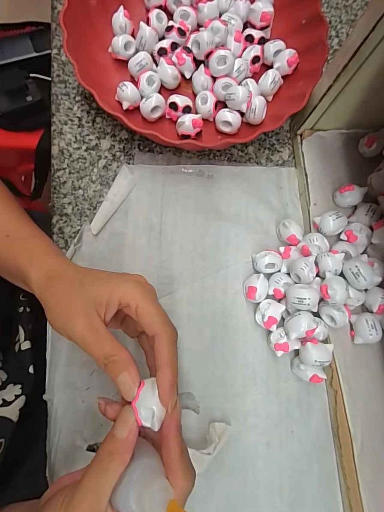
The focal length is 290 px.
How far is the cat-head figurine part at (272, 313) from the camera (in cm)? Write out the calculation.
Edges: (275, 300), (262, 327)
Physical span ≈ 2.7 cm
Span in the image = √((275 - 262)² + (327 - 300)²) = 30 px
Distance = focal length × physical span / span in the image = 290 × 2.7 / 30 = 26.1 cm
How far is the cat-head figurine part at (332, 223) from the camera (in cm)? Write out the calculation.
Edges: (312, 221), (348, 221)
Physical span ≈ 3.2 cm
Span in the image = 348 - 312 = 36 px
Distance = focal length × physical span / span in the image = 290 × 3.2 / 36 = 25.8 cm
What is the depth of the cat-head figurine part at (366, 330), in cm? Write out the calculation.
Edges: (350, 328), (381, 328)
Physical span ≈ 2.7 cm
Span in the image = 381 - 350 = 31 px
Distance = focal length × physical span / span in the image = 290 × 2.7 / 31 = 25.3 cm
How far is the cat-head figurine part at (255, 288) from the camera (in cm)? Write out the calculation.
Edges: (255, 273), (255, 303)
Physical span ≈ 2.7 cm
Span in the image = 303 - 273 = 30 px
Distance = focal length × physical span / span in the image = 290 × 2.7 / 30 = 26.1 cm
